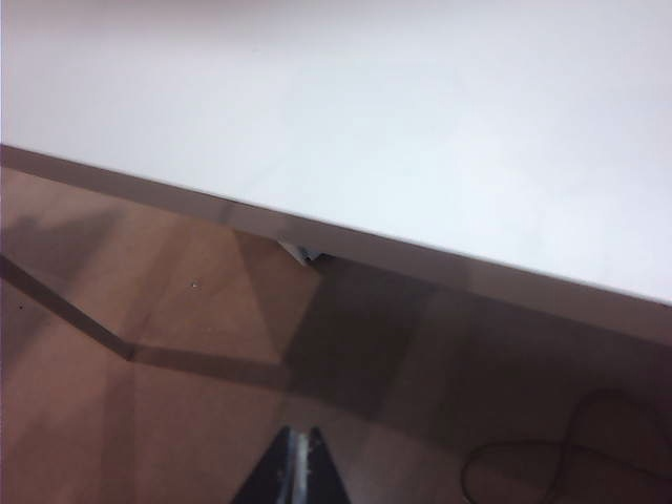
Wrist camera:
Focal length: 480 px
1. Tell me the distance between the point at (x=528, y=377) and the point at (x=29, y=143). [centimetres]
The distance is about 84.7 cm.
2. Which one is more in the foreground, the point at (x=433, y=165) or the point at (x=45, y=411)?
It looks like the point at (x=433, y=165) is nearer.
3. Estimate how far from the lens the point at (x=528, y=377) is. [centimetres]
I'd say 87.0 cm.
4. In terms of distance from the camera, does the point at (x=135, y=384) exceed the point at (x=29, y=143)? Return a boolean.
true
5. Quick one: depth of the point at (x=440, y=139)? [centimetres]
The camera is 19.6 cm from the point at (x=440, y=139).
